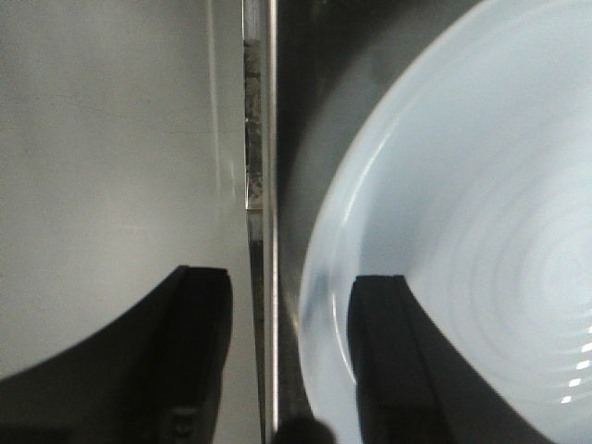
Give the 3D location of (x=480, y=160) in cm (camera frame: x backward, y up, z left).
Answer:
(-11.9, 1.1, -5.1)

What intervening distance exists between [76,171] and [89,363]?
0.92 m

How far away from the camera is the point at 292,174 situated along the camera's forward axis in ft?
0.38

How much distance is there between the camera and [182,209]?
94.5 cm

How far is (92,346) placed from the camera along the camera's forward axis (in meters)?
0.08

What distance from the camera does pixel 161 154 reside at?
0.92 metres

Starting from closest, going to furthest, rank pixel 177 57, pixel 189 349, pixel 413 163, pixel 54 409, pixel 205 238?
1. pixel 54 409
2. pixel 189 349
3. pixel 413 163
4. pixel 177 57
5. pixel 205 238

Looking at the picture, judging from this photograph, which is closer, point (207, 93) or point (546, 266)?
point (546, 266)

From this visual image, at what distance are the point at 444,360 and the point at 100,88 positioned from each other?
91.3 cm

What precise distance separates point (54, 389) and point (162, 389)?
1.8 cm

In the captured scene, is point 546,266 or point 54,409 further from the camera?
point 546,266

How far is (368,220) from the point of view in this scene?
120mm

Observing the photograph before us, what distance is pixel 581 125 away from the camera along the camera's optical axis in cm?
11.7

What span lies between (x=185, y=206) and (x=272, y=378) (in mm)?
836

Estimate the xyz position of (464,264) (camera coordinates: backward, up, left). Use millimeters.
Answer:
(-129, -17, -51)

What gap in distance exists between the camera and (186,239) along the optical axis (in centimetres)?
96.3

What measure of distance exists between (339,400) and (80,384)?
0.09m

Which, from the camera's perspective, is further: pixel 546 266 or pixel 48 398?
pixel 546 266

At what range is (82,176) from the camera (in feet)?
2.98

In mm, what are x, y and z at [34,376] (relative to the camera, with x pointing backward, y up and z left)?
(-70, -27, 38)

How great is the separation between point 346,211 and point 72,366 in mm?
72

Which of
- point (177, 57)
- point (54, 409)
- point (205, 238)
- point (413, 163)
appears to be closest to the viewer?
point (54, 409)

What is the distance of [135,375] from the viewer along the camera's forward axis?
74 millimetres
